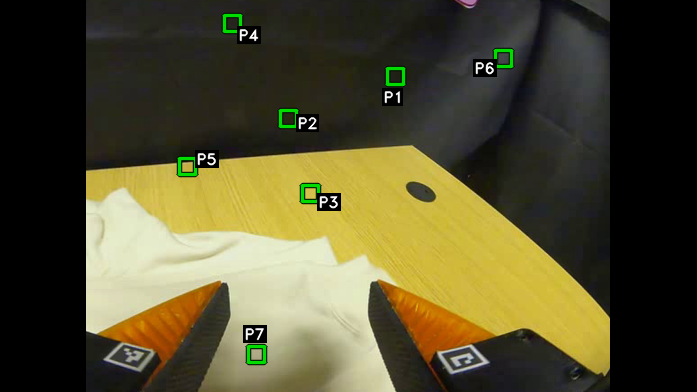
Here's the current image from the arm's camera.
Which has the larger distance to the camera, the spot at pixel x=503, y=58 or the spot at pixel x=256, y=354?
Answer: The spot at pixel x=503, y=58
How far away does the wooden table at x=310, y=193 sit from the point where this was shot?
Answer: 32.7 cm
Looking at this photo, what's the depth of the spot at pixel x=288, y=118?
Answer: 36.9 cm
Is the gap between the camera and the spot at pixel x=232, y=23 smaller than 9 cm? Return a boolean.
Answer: False
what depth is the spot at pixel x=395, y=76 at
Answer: 41.7 cm
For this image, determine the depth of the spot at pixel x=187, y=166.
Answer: 29.4 cm
